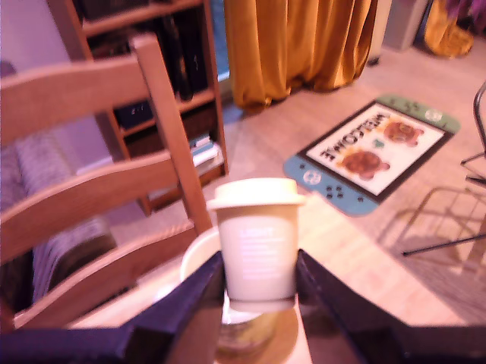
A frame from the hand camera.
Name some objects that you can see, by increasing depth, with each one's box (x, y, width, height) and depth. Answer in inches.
white bowl: [180, 227, 98, 125]; 9.7 in
wooden chair: [0, 35, 212, 293]; 14.6 in
gray sofa: [0, 133, 116, 179]; 27.5 in
wooden bookshelf: [47, 0, 181, 215]; 36.4 in
welcome door mat: [284, 95, 176, 120]; 60.5 in
orange curtain: [225, 0, 152, 109]; 65.2 in
orange curtain: [424, 0, 50, 58]; 85.9 in

